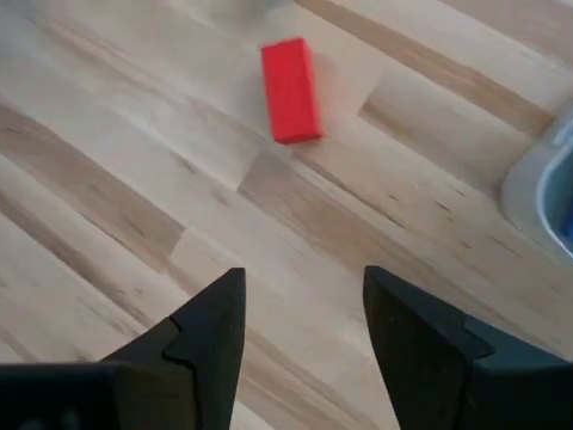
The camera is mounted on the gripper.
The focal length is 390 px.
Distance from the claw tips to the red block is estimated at 17 cm.
